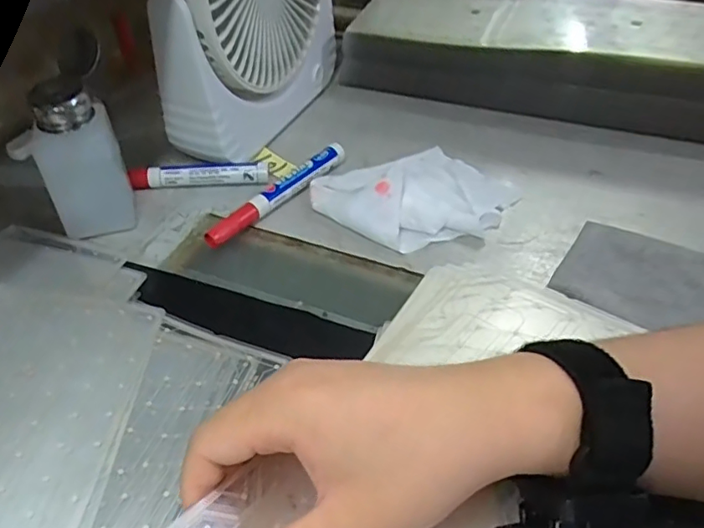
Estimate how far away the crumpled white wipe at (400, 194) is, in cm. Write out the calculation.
Opposite edges: (330, 219), (509, 182)
Real size across the view ≈ 13.5 cm
Apparent size = √((509 - 330)² + (219 - 182)²) = 183 px
Focal length ≈ 560 px
Depth = focal length · real size / apparent size = 560 · 13.5 / 183 = 41.3 cm
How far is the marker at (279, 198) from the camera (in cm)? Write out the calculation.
Opposite edges: (207, 244), (342, 148)
Real size across the view ≈ 12.6 cm
Apparent size = √((342 - 207)² + (244 - 148)²) = 166 px
Depth = focal length · real size / apparent size = 560 · 12.6 / 166 = 42.5 cm
